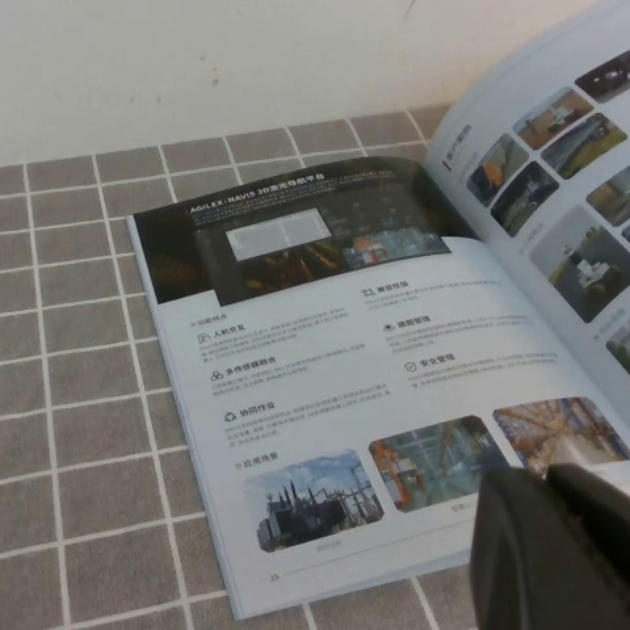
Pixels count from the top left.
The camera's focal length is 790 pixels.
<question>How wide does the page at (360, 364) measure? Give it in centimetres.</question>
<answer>It's about 20.7 centimetres across.</answer>
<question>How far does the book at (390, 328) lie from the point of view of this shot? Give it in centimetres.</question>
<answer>Roughly 43.4 centimetres from the viewpoint.</answer>
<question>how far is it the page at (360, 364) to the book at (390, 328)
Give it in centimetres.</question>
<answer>About 3.1 centimetres.</answer>
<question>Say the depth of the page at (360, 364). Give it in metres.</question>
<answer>About 0.418 metres from the camera.</answer>
